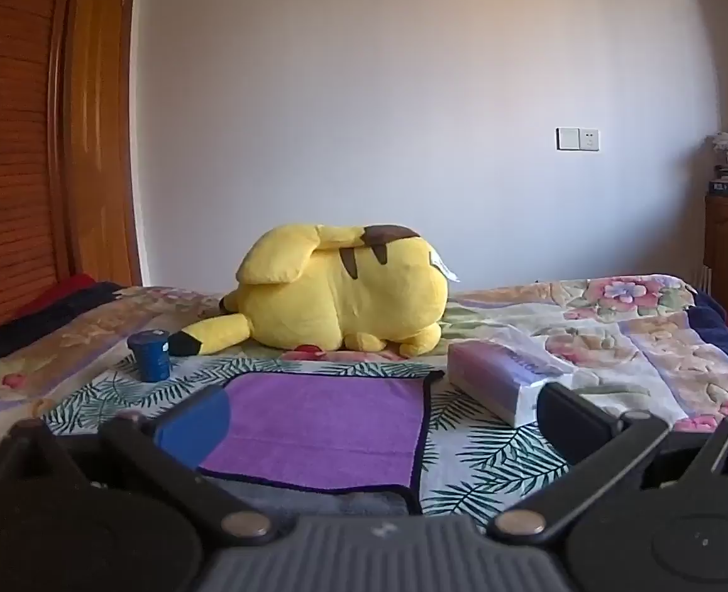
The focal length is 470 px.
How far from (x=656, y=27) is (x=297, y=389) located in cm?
187.9

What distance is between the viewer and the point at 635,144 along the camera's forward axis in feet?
4.945

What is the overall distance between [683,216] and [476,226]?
87.2 centimetres

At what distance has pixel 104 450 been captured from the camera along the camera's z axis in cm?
7.7

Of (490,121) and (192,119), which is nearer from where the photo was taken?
(490,121)

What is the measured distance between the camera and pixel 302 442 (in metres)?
0.484

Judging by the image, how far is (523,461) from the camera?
42.8cm

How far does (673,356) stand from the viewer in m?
0.647

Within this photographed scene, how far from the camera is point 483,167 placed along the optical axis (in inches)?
65.48

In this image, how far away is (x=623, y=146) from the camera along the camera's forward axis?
152.2 centimetres

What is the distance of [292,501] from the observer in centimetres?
37.1

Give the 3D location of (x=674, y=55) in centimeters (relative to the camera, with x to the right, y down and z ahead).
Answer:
(123.6, -95.8, 137.0)

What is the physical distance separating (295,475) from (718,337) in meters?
0.788

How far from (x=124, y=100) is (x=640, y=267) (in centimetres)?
233.5

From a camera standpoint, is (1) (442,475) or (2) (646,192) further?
(2) (646,192)

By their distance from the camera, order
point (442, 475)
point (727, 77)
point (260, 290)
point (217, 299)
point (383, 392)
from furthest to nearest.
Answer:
point (727, 77) → point (217, 299) → point (260, 290) → point (383, 392) → point (442, 475)

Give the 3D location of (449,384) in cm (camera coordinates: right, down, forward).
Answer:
(11.5, 12.0, 61.3)

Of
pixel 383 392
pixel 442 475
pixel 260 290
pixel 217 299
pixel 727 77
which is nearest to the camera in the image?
pixel 442 475

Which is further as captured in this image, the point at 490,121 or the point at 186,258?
the point at 186,258

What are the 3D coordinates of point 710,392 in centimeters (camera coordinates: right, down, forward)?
(49.1, 14.4, 52.0)

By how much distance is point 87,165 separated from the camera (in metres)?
1.611

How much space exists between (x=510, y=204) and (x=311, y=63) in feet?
3.139

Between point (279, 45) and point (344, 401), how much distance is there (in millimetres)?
1630
